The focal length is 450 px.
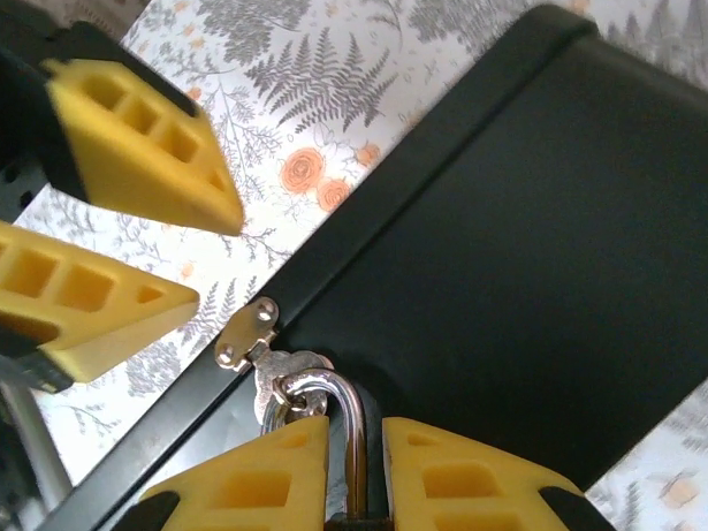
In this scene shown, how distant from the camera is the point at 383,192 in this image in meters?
0.12

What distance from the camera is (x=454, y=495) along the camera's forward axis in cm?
7.4

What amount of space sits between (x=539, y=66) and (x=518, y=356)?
72mm

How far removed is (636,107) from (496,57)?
0.04 metres

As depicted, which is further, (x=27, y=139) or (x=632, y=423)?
(x=27, y=139)

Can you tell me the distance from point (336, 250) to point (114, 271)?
0.185 feet

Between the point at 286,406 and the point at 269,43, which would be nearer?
the point at 286,406

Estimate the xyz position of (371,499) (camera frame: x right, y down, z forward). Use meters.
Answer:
(0.004, 0.053, 0.101)

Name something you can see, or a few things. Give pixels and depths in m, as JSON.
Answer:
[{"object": "curved silver shackle", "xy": [354, 462], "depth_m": 0.090}]

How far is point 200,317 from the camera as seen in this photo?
1.191 ft

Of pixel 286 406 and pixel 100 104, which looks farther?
pixel 100 104

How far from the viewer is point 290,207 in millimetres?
357

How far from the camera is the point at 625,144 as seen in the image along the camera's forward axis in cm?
10.5

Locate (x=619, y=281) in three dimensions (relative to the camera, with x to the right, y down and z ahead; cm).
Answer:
(5.9, 0.4, 9.9)

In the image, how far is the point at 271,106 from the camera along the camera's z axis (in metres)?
0.40

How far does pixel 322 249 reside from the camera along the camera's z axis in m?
0.12

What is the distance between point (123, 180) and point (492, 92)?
4.40 inches

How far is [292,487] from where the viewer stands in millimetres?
65
